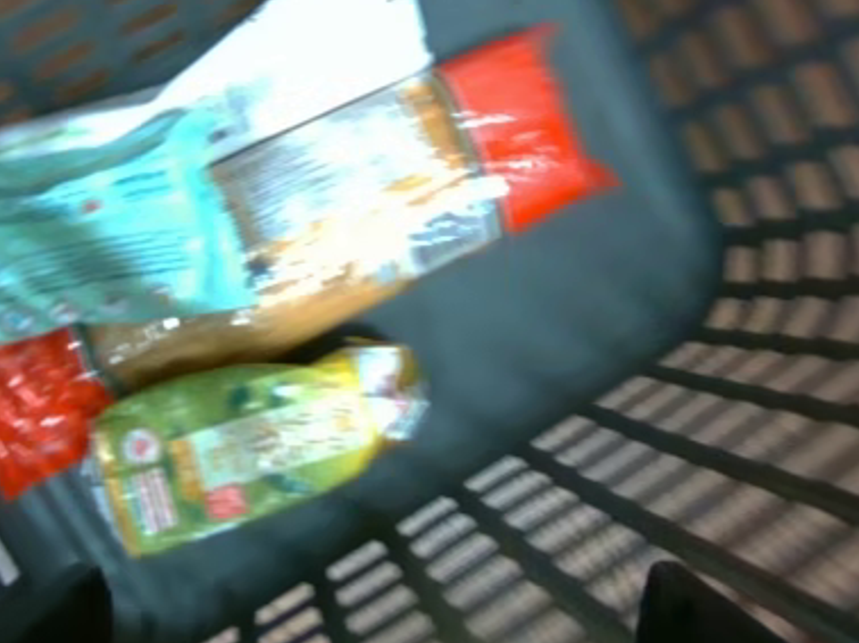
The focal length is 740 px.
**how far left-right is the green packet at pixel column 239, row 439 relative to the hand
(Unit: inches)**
Best guess: 2in to the left.

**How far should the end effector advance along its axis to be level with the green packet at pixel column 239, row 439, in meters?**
About 0.18m, forward only.

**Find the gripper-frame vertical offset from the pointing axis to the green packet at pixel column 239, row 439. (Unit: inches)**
You'd move 4in down.

